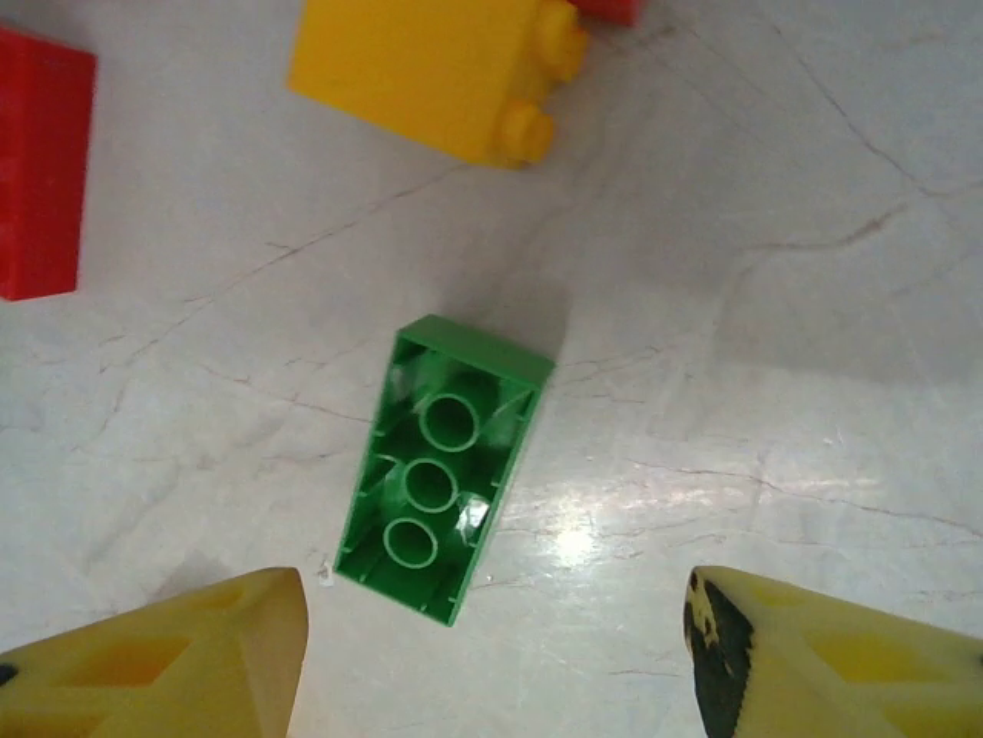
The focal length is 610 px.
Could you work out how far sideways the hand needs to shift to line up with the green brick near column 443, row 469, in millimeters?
10 mm left to line up with the green brick near column 443, row 469.
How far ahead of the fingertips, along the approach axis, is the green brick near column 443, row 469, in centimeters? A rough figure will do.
Approximately 4 cm.
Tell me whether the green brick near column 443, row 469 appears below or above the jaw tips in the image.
The green brick near column 443, row 469 appears above the jaw tips in the image.
